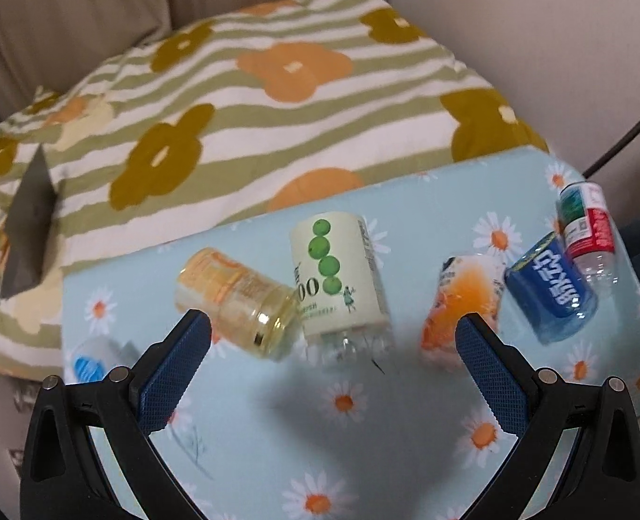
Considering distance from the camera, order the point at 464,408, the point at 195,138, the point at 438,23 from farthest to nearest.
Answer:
1. the point at 438,23
2. the point at 195,138
3. the point at 464,408

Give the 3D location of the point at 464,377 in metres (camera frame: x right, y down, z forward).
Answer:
(0.124, 0.106, 0.216)

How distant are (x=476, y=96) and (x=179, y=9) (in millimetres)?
1188

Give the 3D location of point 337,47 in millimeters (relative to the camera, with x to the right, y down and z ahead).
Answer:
(44, -593, 654)

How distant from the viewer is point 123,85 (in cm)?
67.1

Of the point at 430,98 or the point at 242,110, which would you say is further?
the point at 242,110

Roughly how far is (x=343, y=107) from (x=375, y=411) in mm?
571

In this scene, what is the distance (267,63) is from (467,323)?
0.771 meters

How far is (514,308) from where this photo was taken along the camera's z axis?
0.233 meters

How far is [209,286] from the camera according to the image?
19.6cm

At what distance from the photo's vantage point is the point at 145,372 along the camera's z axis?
0.236ft

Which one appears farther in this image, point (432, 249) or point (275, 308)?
point (432, 249)

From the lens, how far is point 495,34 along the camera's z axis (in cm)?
54.4

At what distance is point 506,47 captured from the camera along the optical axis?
538mm

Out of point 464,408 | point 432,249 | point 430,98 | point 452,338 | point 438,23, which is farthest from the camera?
point 438,23

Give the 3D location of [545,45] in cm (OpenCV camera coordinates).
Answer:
(57.9, -53.4, 41.2)

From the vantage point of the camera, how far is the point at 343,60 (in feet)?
2.062

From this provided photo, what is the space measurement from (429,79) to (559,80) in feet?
1.234

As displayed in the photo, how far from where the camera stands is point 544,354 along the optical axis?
21.3 cm

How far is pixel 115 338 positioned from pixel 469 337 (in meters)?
0.305

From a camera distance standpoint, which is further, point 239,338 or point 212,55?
point 212,55

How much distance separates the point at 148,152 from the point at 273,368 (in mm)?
594

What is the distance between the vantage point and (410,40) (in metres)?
0.639
